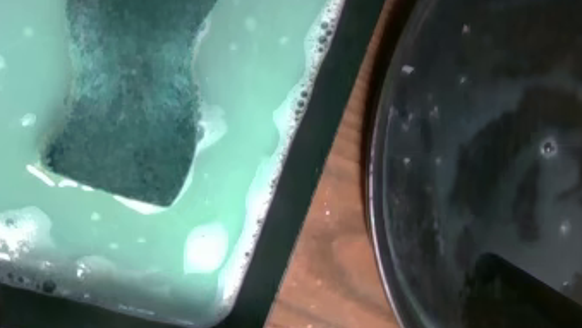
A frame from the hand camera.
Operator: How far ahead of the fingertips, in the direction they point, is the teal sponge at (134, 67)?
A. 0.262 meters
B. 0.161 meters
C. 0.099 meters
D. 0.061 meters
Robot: B
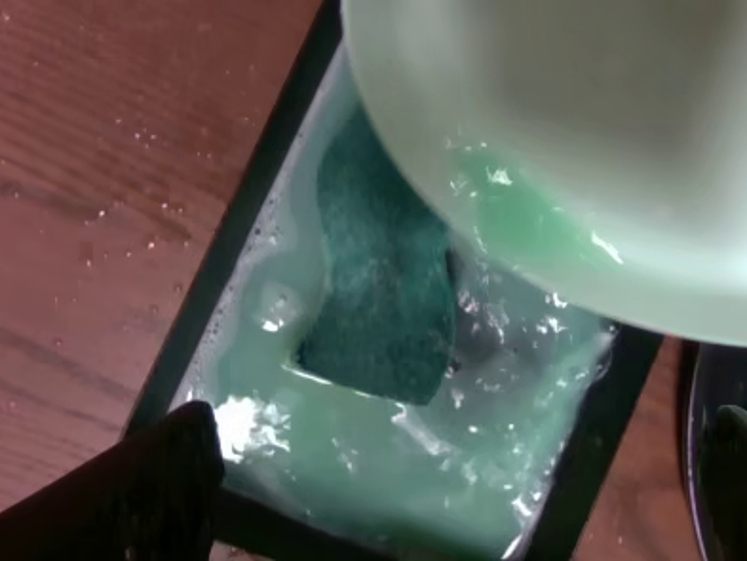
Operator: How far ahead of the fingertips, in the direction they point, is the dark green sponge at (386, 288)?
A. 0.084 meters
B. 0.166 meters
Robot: B
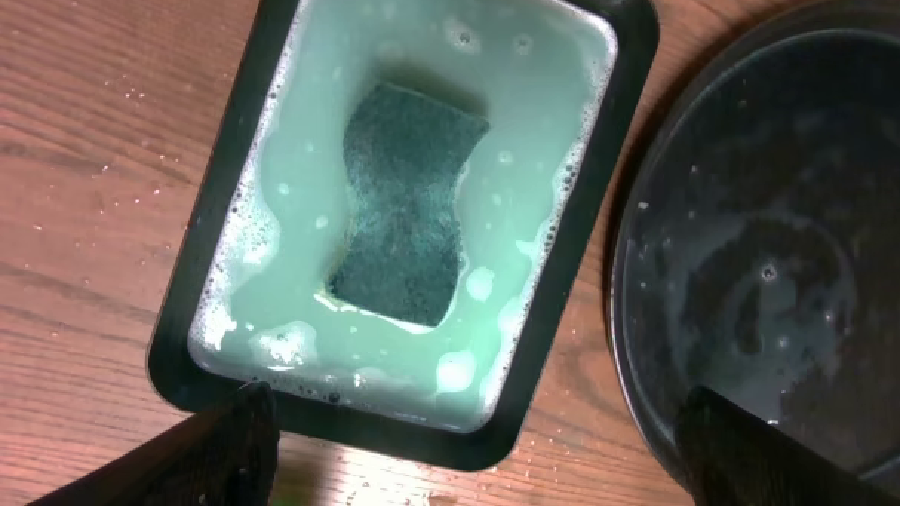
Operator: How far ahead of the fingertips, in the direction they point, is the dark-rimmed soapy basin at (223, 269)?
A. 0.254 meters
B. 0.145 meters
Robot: B
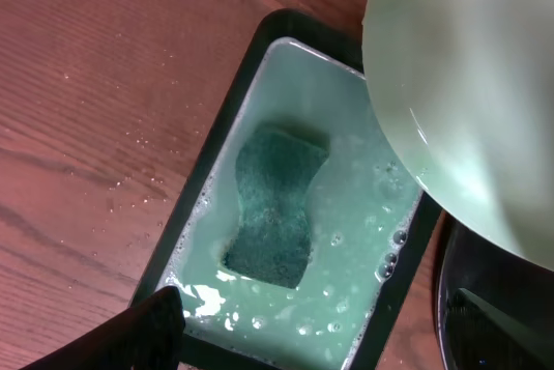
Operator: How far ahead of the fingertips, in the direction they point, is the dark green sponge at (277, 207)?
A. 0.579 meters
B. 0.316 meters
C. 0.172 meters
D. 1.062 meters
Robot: C
